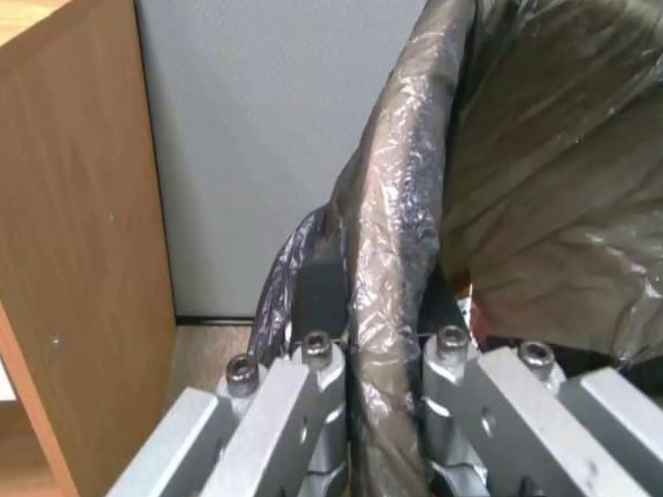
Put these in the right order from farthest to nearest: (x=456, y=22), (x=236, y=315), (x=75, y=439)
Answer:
(x=236, y=315) > (x=75, y=439) > (x=456, y=22)

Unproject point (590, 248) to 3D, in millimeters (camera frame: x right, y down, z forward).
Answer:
(154, 0, 227)

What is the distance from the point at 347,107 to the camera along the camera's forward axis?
0.539 metres

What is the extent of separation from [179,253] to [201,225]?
0.057 m

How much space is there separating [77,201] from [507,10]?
0.355 metres

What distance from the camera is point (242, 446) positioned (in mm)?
73

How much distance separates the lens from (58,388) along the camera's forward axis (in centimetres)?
31.5

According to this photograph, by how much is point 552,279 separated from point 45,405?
373 mm

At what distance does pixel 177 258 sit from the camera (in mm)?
632

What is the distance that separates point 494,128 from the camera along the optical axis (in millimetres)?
205

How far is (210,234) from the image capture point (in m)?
0.617

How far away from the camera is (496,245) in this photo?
9.56 inches

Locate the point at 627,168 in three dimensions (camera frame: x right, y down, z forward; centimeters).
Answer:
(16.1, -3.3, 20.7)

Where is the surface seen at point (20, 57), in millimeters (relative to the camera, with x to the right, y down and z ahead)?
(-219, -101, 265)

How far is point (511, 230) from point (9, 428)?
59.7cm

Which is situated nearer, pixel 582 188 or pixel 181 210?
pixel 582 188

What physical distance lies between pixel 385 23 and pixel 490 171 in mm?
326

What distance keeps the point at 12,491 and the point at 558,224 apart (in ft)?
1.918

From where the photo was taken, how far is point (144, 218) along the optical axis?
0.503 meters

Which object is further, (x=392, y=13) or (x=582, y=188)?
(x=392, y=13)

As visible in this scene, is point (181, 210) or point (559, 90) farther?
point (181, 210)

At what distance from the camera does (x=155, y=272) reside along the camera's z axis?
557mm

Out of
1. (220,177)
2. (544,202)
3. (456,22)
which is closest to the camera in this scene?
(456,22)
